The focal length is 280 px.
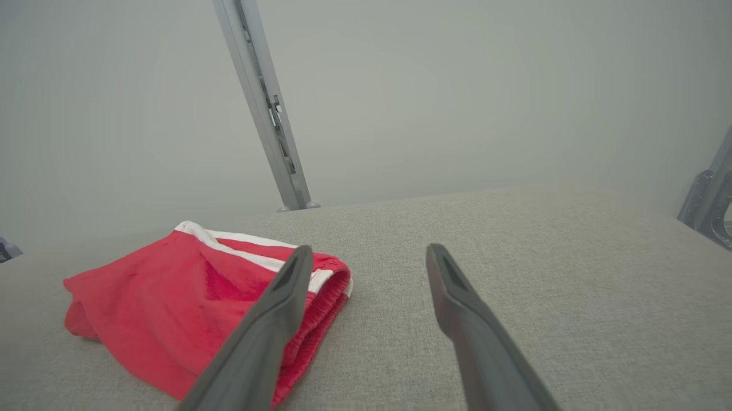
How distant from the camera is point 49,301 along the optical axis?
1.012 ft

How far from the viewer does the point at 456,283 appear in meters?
0.088

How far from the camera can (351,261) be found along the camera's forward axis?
293 millimetres

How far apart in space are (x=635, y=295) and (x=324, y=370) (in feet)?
0.816

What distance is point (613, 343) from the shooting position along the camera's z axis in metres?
0.185

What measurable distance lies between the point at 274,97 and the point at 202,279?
1.636ft

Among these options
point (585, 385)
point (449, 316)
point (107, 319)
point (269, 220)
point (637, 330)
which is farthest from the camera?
point (269, 220)

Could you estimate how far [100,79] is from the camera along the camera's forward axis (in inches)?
23.17

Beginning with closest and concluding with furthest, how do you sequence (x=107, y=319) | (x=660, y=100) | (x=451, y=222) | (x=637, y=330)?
(x=637, y=330)
(x=107, y=319)
(x=451, y=222)
(x=660, y=100)

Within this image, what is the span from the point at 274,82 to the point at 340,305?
548mm

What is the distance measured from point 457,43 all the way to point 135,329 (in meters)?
0.645

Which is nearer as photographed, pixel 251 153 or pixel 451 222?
pixel 451 222

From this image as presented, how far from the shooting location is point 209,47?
1.816 ft

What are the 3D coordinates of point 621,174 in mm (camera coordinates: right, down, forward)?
(598, -125, 636)

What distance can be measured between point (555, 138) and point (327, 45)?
0.521 m

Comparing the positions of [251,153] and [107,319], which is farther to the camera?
[251,153]

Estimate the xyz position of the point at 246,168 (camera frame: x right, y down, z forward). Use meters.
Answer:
(-0.291, -0.148, 0.686)

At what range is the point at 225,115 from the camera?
622mm

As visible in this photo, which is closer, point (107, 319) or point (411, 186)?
point (107, 319)

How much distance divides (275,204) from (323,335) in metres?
0.579

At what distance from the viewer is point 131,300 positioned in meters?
0.250

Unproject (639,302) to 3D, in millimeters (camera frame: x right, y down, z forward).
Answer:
(212, 57, 209)

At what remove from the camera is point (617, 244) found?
0.887 feet
